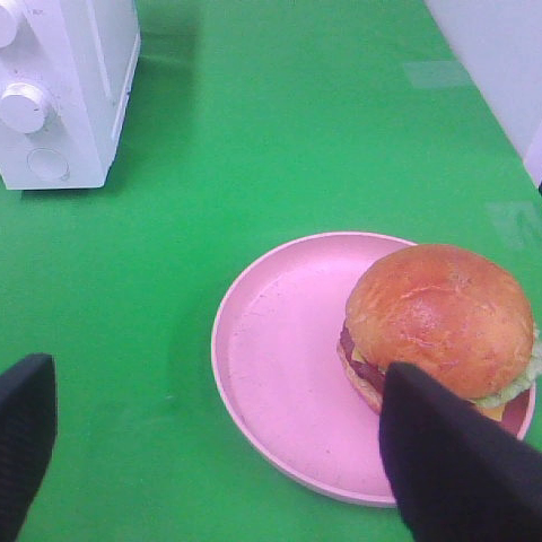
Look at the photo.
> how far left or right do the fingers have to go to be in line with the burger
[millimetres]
112 mm right
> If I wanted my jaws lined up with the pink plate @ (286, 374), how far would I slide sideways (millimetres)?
47 mm right
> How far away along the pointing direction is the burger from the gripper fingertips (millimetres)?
around 153 mm
